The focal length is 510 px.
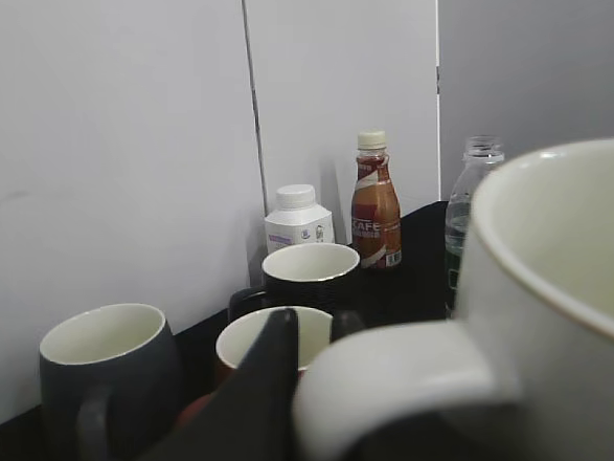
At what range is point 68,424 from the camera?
1.003ft

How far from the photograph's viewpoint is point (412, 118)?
2.565 feet

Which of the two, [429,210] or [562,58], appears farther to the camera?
[429,210]

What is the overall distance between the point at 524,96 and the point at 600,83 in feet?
0.320

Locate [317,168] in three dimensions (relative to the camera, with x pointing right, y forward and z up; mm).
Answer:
(13, 627, 76)

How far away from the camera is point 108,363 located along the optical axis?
0.993ft

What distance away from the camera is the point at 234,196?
1.747ft

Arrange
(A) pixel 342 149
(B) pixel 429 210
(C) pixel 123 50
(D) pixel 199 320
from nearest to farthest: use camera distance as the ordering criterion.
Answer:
1. (C) pixel 123 50
2. (D) pixel 199 320
3. (A) pixel 342 149
4. (B) pixel 429 210

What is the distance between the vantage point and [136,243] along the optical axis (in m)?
0.454

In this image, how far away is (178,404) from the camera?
340mm

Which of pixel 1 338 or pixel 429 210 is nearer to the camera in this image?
pixel 1 338

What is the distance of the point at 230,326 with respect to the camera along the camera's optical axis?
326 mm

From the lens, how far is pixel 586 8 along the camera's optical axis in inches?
26.43

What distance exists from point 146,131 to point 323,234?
194 mm

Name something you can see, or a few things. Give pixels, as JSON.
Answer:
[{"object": "cup", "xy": [558, 290]}]

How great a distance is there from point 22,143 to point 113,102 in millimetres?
80

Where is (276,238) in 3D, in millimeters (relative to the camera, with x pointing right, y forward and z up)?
(-30, 513, -8)

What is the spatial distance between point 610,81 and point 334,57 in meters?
0.364
